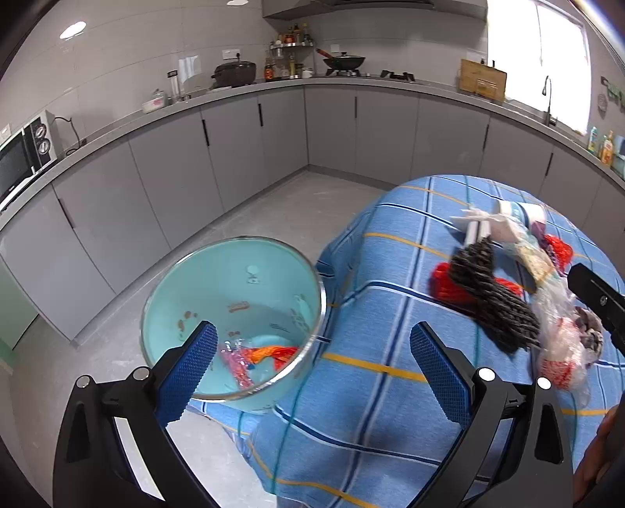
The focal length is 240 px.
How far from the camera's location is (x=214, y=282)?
34.2 cm

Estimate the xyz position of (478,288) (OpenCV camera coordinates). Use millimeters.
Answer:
(144, 27, 173)

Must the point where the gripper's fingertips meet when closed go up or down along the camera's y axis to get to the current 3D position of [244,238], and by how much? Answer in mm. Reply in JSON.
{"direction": "up", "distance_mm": 60}

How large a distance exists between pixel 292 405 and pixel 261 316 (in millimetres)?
218

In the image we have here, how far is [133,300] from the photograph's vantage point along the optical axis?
0.975 meters

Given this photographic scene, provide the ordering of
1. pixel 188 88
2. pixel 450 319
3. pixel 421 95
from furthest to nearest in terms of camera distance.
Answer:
1. pixel 188 88
2. pixel 421 95
3. pixel 450 319

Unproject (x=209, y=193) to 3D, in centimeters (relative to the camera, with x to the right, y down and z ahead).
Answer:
(-56.0, -34.6, 120.0)

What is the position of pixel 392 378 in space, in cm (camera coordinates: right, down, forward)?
(6.4, 9.8, 17.0)

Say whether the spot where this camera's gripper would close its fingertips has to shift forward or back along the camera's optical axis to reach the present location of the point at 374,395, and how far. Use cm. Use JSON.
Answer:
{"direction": "forward", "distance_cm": 3.9}

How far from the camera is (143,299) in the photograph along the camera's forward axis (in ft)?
3.227

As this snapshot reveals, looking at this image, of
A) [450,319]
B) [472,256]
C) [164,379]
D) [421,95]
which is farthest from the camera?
[421,95]

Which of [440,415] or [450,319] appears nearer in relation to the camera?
[440,415]

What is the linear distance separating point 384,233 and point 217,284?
0.252 metres

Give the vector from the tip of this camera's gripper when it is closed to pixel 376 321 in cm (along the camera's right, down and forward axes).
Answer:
(5.7, 2.2, 7.4)

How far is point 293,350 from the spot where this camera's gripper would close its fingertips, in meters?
0.296

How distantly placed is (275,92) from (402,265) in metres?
1.468

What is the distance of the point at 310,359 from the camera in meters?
0.225

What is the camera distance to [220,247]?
31.9 centimetres

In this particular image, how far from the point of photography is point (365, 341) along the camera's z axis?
199 millimetres

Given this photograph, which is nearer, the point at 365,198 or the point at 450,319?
the point at 450,319

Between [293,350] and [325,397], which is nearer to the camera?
[325,397]

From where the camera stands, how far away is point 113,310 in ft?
2.946

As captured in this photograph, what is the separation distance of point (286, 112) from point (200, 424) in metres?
1.724

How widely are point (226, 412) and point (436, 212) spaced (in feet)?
1.575

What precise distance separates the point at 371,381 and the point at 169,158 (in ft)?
3.814

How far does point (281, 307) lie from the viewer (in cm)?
38.7

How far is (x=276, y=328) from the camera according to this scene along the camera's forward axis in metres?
0.432
